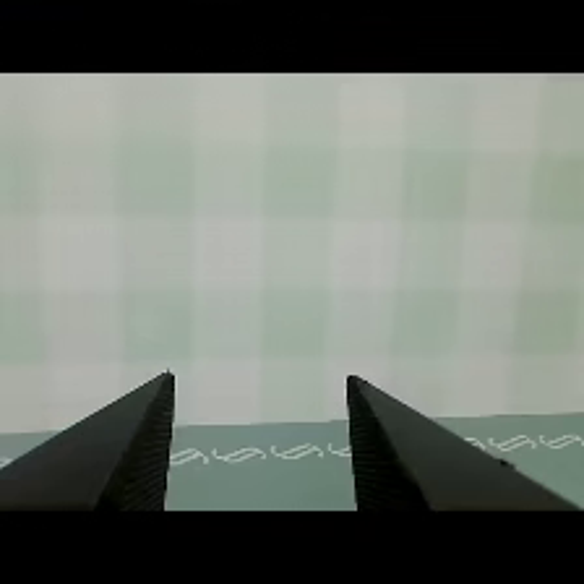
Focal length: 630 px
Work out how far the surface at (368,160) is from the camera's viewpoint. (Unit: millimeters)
341 mm

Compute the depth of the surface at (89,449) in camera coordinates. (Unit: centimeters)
8 cm

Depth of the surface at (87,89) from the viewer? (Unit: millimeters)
312 mm

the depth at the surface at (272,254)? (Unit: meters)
0.34 m

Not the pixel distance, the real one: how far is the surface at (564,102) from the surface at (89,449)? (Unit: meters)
0.35 m

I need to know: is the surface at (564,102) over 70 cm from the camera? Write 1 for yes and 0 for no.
0

